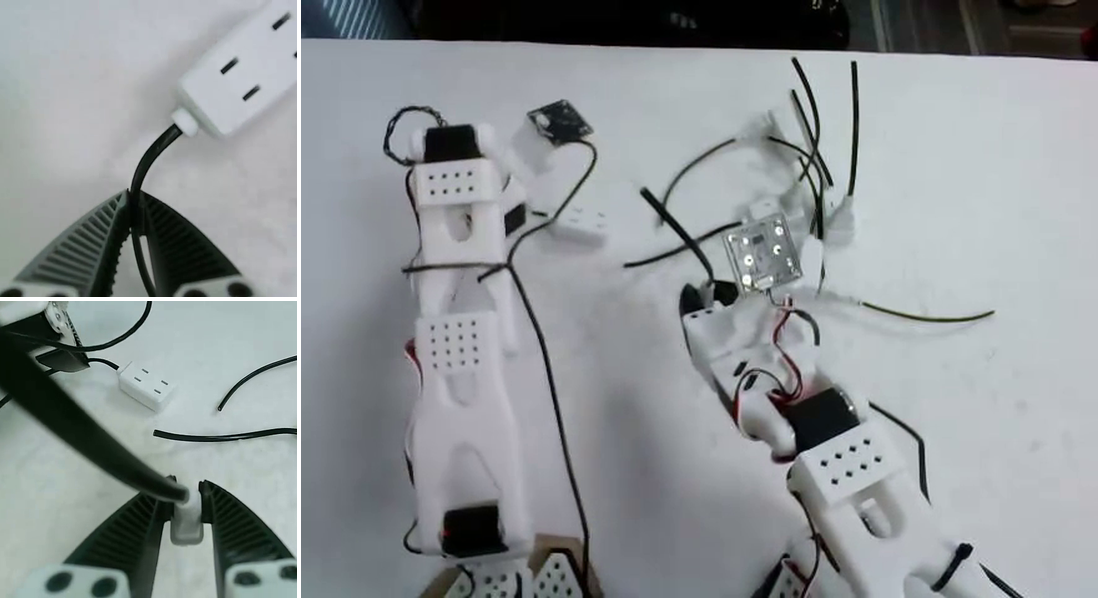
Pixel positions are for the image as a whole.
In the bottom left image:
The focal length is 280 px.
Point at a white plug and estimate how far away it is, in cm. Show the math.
Position in the image: (186, 525)
Edges: (173, 517), (200, 517)
Size in the image = 200 − 173 = 27 px
Real size ≈ 1.2 cm
Distance from the camera = focal length × real size ÷ size in the image = 280 × 1.2 ÷ 27 = 12.4 cm
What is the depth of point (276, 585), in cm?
7.0
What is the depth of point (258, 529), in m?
0.095
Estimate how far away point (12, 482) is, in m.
0.256
